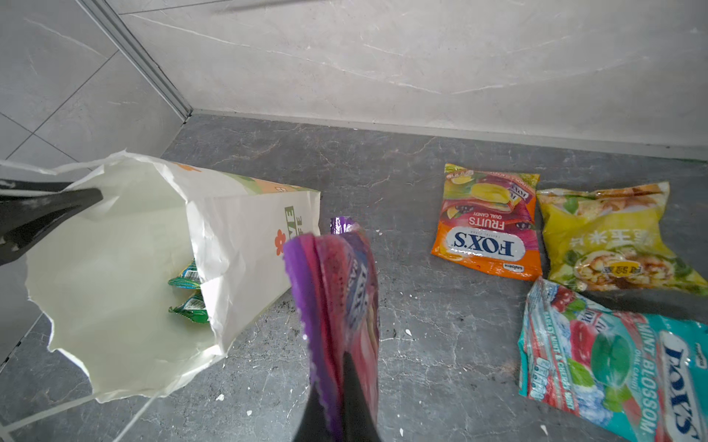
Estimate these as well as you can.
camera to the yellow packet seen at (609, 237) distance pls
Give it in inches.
11.2 inches
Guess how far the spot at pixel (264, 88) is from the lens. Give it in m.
0.572 metres
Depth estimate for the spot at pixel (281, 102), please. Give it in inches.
23.0 inches
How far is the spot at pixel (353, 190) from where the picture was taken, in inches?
18.2 inches
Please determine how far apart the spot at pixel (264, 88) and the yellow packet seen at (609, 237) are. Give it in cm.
64.1 centimetres
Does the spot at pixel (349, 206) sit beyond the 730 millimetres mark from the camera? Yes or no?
no
